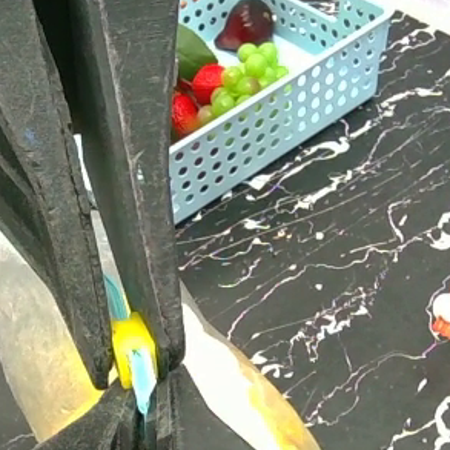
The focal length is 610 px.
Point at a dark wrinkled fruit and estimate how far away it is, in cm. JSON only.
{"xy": [251, 16], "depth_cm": 58.8}
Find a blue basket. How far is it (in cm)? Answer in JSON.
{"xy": [329, 54], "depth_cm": 46.5}
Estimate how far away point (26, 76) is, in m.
0.11
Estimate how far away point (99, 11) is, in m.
0.11
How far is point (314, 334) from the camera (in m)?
0.42
